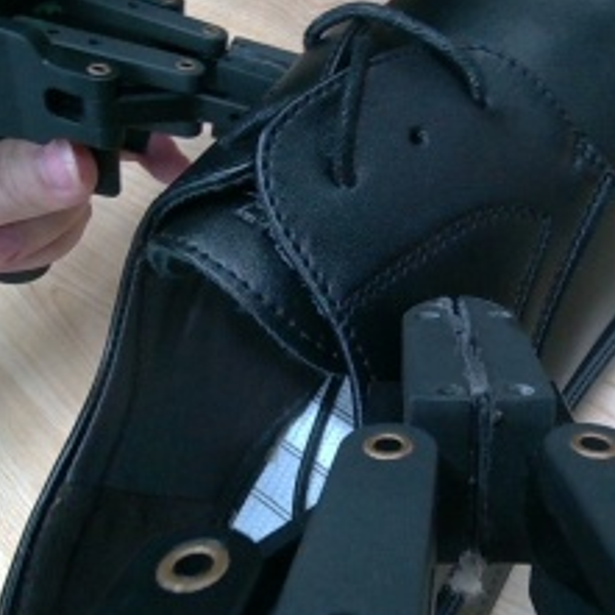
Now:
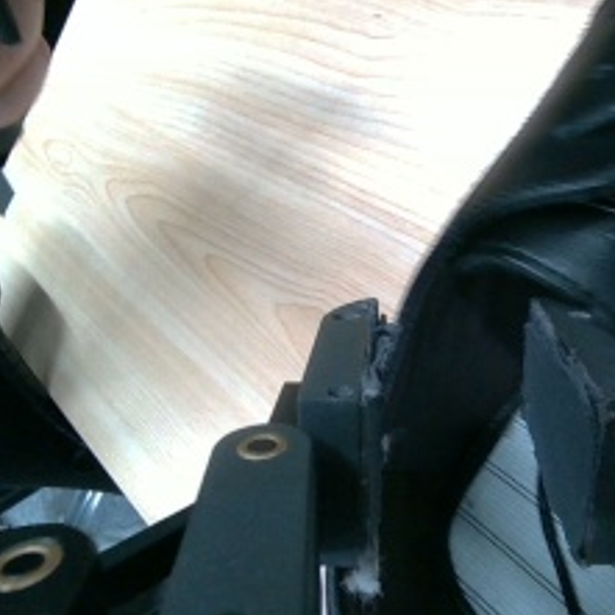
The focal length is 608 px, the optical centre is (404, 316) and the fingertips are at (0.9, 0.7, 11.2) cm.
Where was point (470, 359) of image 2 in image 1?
[218, 380]
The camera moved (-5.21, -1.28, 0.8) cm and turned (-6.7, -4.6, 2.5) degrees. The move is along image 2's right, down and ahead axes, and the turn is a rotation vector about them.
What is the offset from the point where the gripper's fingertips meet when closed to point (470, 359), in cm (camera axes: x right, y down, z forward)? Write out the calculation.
In image 1: (218, 380)
Lens distortion: small
Corrected for the turn = (218, 380) rotated by (6.7, 4.6, -2.5) degrees = (273, 315)
Shift in x = 273 − 470 = -197 px
Pixels from centre = 273 − 404 = -131 px
Depth = (focal length × move right − pixels from centre × move ahead) ÷ shift = (608 × (-5.21) − (-131) × 0.8) ÷ (-197) = (-3167.68 − (-104.8)) ÷ (-197) = -3062.88 ÷ (-197) = 15.5 cm
Right of the camera = (x − centre x) × depth ÷ focal length = (470 − 404) × 15.5 ÷ 608 = 1.7 cm
Down from the camera = (y − centre y) × depth ÷ focal length = (359 − 316) × 15.5 ÷ 608 = 1.1 cm
From the fingertips = (right, down, depth) − fingertips = (1.7, 1.1, 15.5) − (0.9, 0.7, 11.2) = (0.8, 0.4, 4.3) cm
Between the fingers? no
